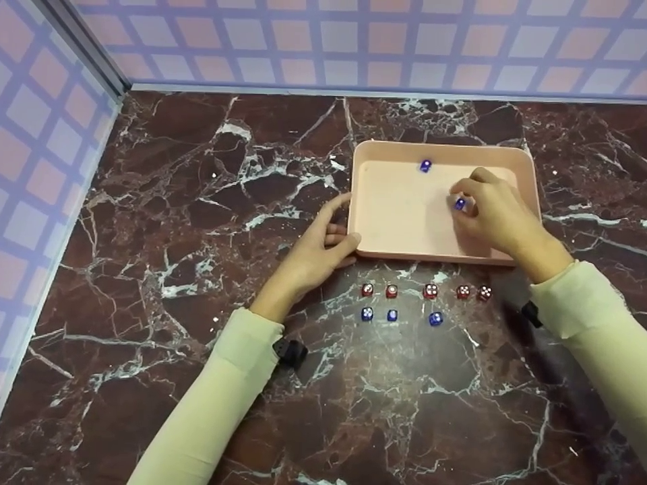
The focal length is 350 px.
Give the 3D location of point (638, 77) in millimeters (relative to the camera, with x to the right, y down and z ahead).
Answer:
(550, -288, 581)

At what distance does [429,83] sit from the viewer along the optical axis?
2.098ft

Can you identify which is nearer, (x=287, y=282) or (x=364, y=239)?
(x=287, y=282)

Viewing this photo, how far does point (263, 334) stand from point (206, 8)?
51.2cm

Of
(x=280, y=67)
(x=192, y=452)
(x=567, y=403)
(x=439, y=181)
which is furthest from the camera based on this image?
(x=280, y=67)

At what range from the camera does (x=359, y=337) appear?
1.548ft

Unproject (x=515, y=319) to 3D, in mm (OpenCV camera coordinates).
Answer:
(263, 106, 463)

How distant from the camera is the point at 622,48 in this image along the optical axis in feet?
1.773

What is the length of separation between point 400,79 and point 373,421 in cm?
56.8

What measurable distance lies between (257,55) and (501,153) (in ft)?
1.463

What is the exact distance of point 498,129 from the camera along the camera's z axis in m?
0.589

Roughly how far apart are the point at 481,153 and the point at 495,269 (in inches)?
7.69

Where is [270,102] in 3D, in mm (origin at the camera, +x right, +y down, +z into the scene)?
(-95, -252, 652)

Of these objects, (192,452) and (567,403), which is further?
(567,403)

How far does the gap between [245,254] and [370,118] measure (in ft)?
1.047

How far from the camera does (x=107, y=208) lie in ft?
1.924

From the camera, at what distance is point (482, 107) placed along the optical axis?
61.0cm

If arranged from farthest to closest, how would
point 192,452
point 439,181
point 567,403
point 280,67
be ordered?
point 280,67 → point 439,181 → point 567,403 → point 192,452

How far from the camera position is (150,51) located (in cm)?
65.8

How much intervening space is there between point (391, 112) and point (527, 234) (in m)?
0.334

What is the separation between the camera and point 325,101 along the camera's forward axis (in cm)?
64.7

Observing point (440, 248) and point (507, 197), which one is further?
point (440, 248)

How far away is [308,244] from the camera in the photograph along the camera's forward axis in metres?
0.436
